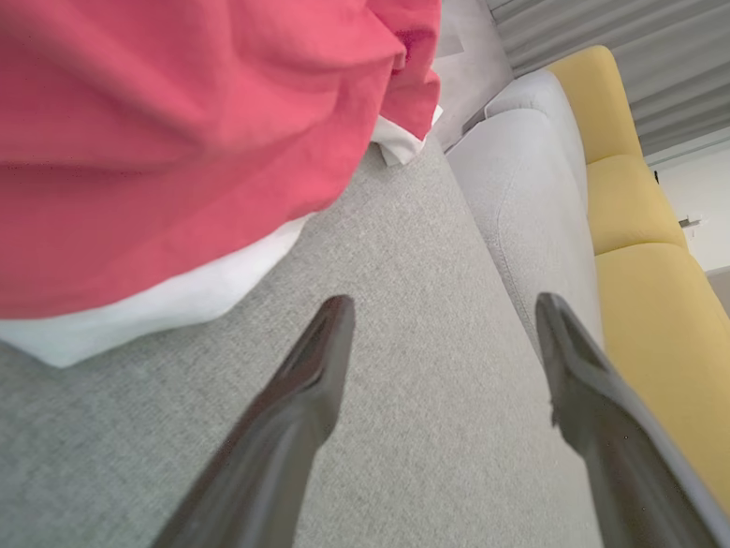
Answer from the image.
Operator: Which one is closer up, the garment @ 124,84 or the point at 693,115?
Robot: In the comparison between the garment @ 124,84 and the point at 693,115, the closer to the camera is the garment @ 124,84.
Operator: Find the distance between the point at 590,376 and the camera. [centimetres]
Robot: The distance between the lens and the point at 590,376 is 7.5 centimetres.
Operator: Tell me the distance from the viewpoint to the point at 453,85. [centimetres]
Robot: The camera sees the point at 453,85 at a depth of 179.1 centimetres.
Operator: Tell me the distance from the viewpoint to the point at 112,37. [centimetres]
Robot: The point at 112,37 is at a depth of 7.2 centimetres.
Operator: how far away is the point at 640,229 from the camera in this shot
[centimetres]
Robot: The camera sees the point at 640,229 at a depth of 158.9 centimetres.
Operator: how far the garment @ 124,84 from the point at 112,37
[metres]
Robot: distance from the garment @ 124,84 to the point at 112,37 is roughly 0.007 metres
